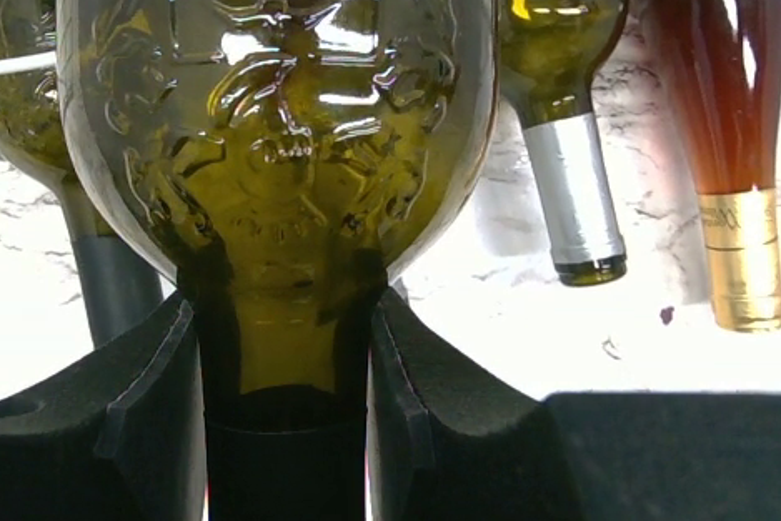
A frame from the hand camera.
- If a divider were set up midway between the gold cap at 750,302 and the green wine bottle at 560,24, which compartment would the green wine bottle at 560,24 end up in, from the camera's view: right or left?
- left
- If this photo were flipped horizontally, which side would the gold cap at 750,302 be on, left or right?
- left
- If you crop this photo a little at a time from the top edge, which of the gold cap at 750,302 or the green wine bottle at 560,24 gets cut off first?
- the green wine bottle
